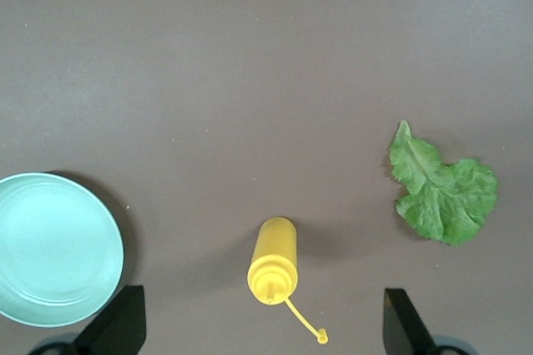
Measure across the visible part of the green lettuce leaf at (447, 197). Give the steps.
True span ≈ 13.7 cm
Edges: (392, 167), (484, 217)
Apparent span = sqrt((484 - 392)^2 + (217 - 167)^2) = 105 px
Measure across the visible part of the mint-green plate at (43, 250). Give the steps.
True span ≈ 19.6 cm
Edges: (42, 173), (42, 326)
Apparent span = 326 - 173 = 153 px
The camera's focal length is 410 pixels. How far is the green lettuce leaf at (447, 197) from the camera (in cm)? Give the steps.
Distance = focal length * true span / apparent span = 410 * 13.7 / 105 = 53.5 cm
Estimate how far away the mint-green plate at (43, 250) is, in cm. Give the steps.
Distance = focal length * true span / apparent span = 410 * 19.6 / 153 = 52.5 cm
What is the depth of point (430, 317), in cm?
53.9
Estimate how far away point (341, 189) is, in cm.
51.5
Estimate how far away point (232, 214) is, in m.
0.52
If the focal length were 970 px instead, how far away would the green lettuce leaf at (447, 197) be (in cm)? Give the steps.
Distance = focal length * true span / apparent span = 970 * 13.7 / 105 = 126.6 cm
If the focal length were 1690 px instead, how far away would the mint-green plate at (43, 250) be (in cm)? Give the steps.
Distance = focal length * true span / apparent span = 1690 * 19.6 / 153 = 216.5 cm
